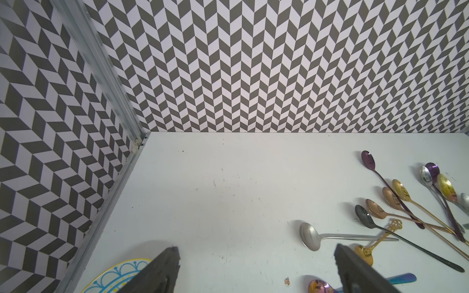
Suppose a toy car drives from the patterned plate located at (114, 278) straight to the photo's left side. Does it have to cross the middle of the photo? no
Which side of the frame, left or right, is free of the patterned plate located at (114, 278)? right
